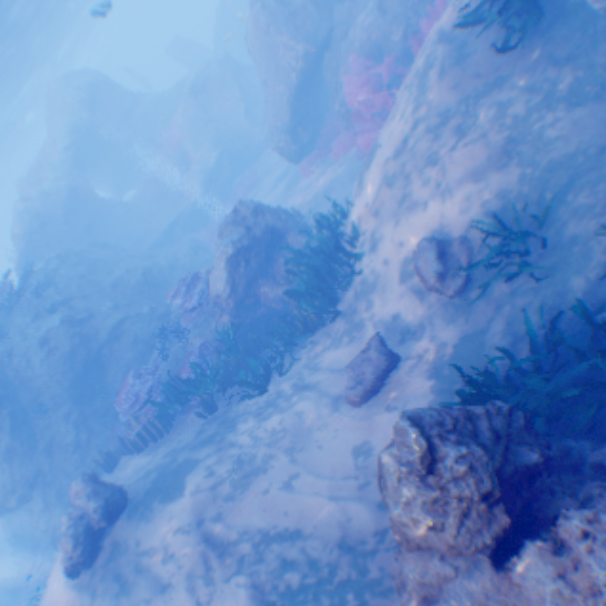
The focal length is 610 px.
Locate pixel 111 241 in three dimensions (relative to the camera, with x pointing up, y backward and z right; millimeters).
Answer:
(2752, -27996, -8986)

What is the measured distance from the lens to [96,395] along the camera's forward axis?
57.1 feet

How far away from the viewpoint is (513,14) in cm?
992

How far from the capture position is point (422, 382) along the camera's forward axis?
9610mm

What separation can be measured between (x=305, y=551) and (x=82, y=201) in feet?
78.8

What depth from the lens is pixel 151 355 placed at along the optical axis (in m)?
17.5

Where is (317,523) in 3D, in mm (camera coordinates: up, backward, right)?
(-3183, -8494, 183)

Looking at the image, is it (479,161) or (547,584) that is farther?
(479,161)

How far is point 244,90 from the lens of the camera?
33343 mm

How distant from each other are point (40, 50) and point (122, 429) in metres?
33.4

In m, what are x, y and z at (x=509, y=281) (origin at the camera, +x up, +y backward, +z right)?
(0.23, -8.90, 2.79)

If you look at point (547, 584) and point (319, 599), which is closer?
point (547, 584)

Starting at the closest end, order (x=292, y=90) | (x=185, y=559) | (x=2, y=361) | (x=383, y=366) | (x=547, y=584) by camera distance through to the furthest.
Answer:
(x=547, y=584) → (x=185, y=559) → (x=383, y=366) → (x=2, y=361) → (x=292, y=90)

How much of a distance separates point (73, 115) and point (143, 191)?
548 cm

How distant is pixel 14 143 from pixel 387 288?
47348 mm

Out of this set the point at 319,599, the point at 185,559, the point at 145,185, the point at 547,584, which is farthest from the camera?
the point at 145,185

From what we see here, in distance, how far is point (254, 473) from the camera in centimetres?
997

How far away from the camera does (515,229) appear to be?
30.8 feet

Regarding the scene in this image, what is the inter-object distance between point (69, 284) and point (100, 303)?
1.70m

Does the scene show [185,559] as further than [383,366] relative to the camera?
No

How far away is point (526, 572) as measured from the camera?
16.8 feet

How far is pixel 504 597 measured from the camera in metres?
5.29

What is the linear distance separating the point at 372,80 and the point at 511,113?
7.59 m
